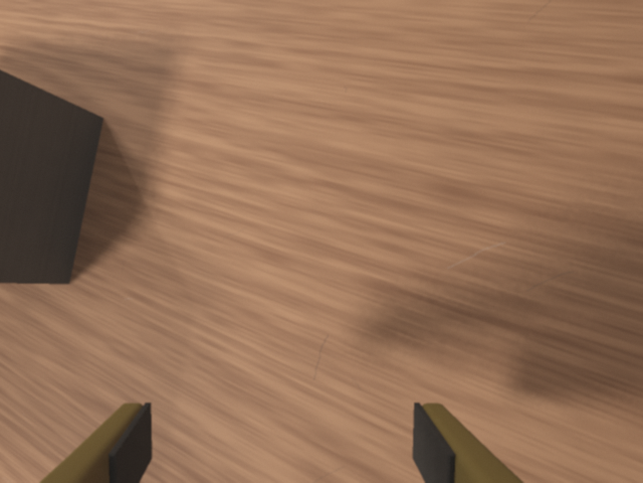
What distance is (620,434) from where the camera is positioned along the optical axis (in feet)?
0.473

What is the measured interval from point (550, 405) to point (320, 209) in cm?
10.6

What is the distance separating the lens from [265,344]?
0.608 feet

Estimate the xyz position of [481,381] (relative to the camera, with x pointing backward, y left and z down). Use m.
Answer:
(-0.158, -0.056, 0.049)

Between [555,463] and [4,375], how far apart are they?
0.878ft

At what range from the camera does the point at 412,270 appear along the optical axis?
16.9cm

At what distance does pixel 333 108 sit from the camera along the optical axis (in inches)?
7.34

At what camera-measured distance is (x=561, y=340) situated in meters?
0.152

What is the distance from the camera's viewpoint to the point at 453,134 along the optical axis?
0.170 metres

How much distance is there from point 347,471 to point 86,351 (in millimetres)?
142

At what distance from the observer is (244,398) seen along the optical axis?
0.610 feet

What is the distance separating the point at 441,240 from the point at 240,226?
86mm

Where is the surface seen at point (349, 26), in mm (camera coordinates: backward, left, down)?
(-188, -11, -91)

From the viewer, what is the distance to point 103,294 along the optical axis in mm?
216

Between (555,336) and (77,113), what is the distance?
0.758 ft

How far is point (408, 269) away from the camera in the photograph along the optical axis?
0.557 ft

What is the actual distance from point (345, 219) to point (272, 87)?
2.78 inches

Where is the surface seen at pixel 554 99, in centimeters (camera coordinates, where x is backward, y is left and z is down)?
(-16.0, -8.1, -5.0)
